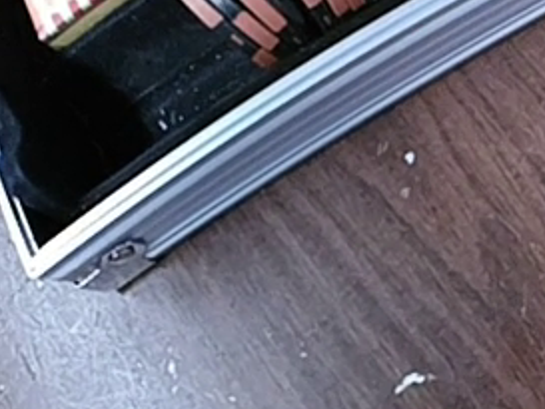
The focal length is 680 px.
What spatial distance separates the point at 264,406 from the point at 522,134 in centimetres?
8.3

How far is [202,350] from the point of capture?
0.502ft

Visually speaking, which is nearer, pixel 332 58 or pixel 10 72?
pixel 332 58

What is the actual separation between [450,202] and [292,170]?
37 mm

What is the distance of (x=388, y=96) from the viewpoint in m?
0.145

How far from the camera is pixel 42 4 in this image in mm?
161

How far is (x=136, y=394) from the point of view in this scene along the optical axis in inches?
6.14

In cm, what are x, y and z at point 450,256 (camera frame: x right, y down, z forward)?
(3.8, 1.1, 14.0)

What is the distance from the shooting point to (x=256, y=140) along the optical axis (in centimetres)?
13.3

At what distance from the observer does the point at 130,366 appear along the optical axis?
15.8 centimetres

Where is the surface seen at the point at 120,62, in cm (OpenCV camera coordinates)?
(-3.8, -3.6, 16.6)

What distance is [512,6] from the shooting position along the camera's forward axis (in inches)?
5.26

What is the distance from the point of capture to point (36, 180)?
136mm

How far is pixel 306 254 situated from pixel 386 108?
0.037 metres

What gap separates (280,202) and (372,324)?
0.035m

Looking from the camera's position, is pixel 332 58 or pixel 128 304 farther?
pixel 128 304

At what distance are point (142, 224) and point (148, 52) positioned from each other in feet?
0.162

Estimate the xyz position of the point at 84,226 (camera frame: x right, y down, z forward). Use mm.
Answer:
(-37, 4, 132)

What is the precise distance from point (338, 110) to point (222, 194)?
31 mm

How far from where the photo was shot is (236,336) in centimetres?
15.1
